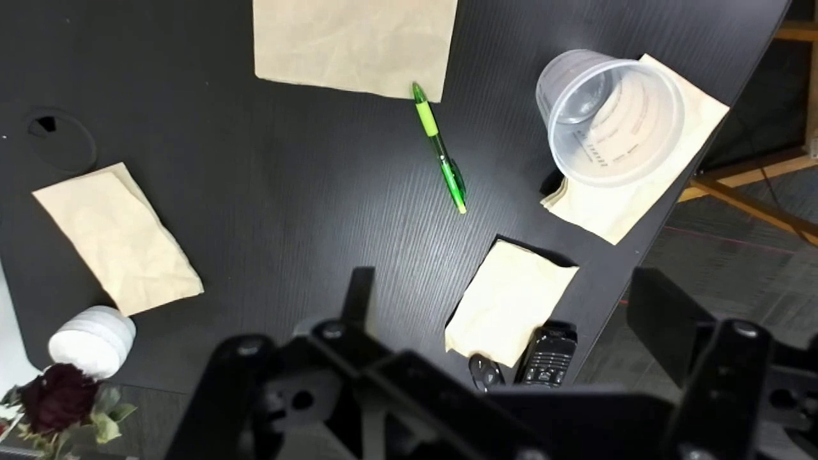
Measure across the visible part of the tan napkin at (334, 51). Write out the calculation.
Actual span: about 17.0 cm
Edge pixels: (254, 51), (448, 51)
Span in pixels = 448 - 254 = 194 px
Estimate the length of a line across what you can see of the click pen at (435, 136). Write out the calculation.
Actual span: about 14.2 cm
Edge pixels: (413, 82), (466, 211)
Span in pixels = sqrt((466 - 413)^2 + (211 - 82)^2) = 139 px
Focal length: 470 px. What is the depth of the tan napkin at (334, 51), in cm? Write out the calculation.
Depth = focal length * actual span / span in pixels = 470 * 17.0 / 194 = 41.2 cm
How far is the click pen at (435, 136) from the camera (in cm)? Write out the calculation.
Depth = focal length * actual span / span in pixels = 470 * 14.2 / 139 = 48.0 cm
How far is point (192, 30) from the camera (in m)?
0.40
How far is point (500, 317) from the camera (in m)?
0.57
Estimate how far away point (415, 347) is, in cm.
59.4
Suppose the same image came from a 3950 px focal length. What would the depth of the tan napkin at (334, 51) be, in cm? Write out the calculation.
Depth = focal length * actual span / span in pixels = 3950 * 17.0 / 194 = 346.1 cm
